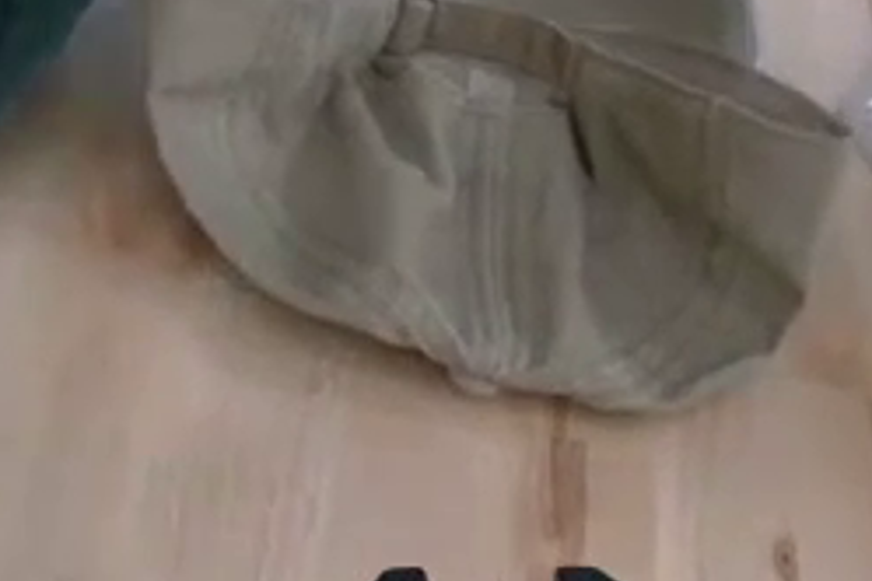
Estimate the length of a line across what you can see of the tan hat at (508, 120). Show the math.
True size ≈ 17.9 cm
Edges: (150, 26), (824, 204)
Size in the image = √((824 - 150)² + (204 - 26)²) = 697 px
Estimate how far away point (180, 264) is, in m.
0.297
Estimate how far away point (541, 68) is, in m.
0.361
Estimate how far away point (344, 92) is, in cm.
33.3
